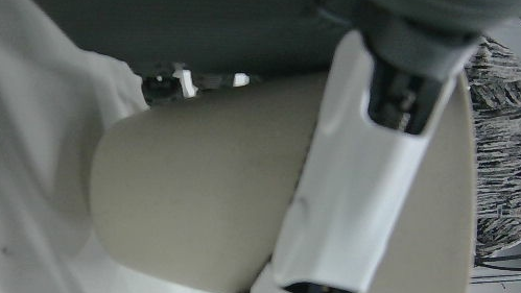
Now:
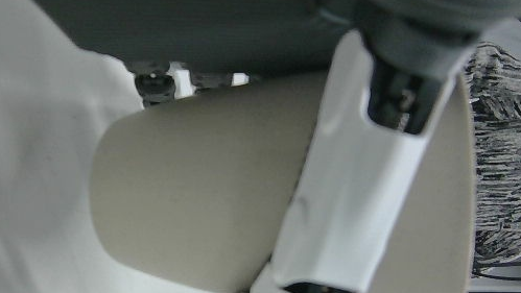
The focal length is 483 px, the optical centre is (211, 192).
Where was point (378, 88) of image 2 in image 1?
on the gripper
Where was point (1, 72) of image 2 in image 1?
[58, 123]
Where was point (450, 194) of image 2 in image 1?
moved
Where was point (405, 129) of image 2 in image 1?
on the gripper
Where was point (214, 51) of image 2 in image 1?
on the gripper
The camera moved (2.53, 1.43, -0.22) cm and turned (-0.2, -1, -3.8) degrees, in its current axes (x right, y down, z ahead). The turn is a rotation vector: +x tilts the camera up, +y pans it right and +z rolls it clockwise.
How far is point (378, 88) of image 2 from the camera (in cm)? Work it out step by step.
Match in image 1: it moves with the camera, so can't triangulate
Depth ~ 7.0 cm
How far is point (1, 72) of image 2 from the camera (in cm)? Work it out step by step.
Match in image 1: (58, 123)
Lens distortion: small
Without the rotation = (58, 123) rotated by (0.2, 1, 3.8) degrees = (72, 112)
Shift in x = 72 - 1 = 71 px
Pixels from centre = 72 - 211 = -139 px
Depth = (focal length * move right - pixels from centre * move ahead) / shift = (483 * 2.53 - (-139) * (-0.22)) / 71 = (1221.99 - 30.58) / 71 = 1191.41 / 71 = 16.8 cm
